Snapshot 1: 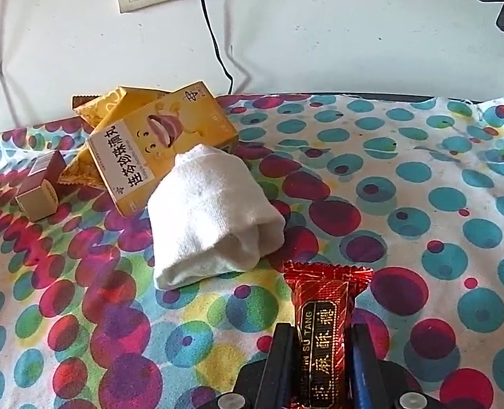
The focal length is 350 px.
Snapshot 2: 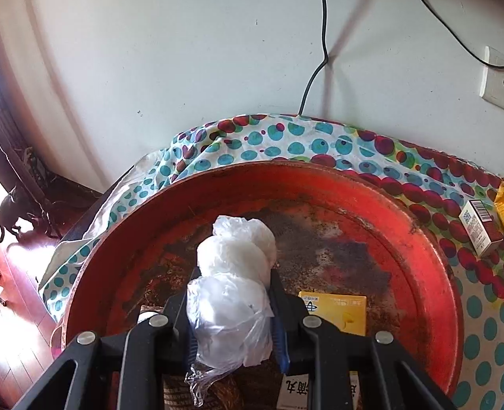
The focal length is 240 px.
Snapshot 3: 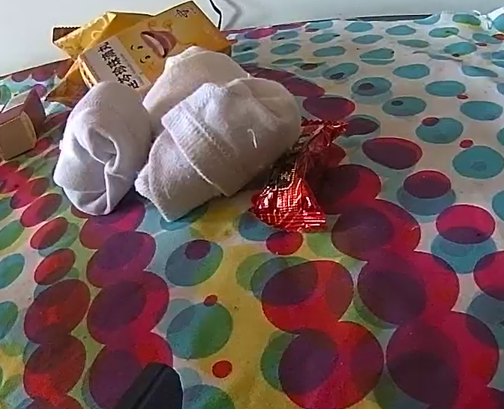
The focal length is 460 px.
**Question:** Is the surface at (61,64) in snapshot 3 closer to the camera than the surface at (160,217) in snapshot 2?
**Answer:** no

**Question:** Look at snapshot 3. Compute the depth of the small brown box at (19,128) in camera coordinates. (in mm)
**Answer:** 316 mm

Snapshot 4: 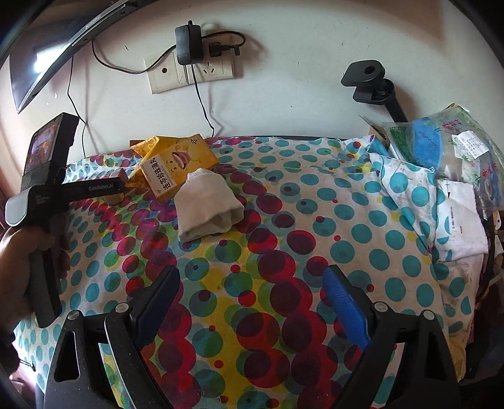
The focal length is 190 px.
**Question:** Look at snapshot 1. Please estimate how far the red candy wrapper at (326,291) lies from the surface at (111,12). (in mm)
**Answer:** 383 mm

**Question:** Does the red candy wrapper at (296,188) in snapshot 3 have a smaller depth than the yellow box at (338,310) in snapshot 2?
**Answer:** no

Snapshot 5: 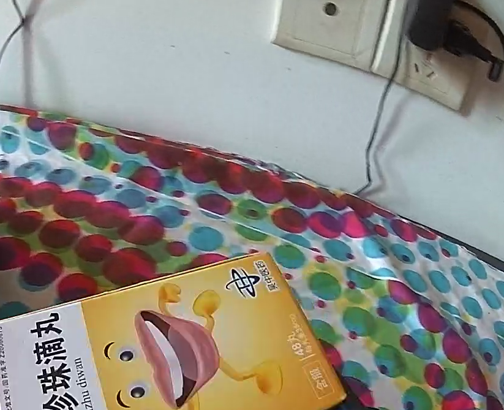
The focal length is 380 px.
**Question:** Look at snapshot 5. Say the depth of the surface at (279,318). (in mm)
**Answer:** 99 mm

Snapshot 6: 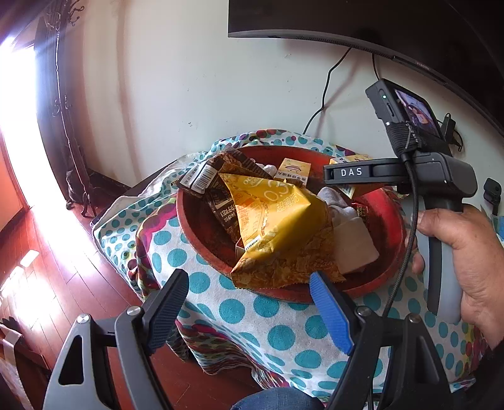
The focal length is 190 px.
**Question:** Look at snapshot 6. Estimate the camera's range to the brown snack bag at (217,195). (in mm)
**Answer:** 225 mm

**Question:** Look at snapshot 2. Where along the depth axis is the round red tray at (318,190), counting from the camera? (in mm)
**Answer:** 259 mm

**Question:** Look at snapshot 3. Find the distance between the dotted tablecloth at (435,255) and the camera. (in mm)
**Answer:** 157 mm

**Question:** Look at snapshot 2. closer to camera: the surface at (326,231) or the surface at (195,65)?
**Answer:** the surface at (326,231)

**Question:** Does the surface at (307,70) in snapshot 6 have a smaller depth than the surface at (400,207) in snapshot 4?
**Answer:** no

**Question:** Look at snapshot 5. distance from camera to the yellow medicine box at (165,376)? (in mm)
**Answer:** 81 mm

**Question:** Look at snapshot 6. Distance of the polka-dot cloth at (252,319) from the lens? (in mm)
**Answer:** 158 mm

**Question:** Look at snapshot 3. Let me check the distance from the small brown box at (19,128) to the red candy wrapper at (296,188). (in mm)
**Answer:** 243 mm

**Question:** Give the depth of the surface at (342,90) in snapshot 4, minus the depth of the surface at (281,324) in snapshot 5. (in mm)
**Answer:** 171 mm

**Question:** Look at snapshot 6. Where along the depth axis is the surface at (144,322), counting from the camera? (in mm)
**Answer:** 62 mm

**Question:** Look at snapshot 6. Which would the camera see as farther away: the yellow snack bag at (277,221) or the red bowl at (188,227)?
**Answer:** the red bowl

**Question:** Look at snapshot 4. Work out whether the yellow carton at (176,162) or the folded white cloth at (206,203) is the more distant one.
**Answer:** the yellow carton

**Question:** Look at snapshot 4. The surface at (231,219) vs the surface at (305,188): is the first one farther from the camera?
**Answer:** no

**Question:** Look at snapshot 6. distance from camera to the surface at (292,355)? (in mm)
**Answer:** 136 mm

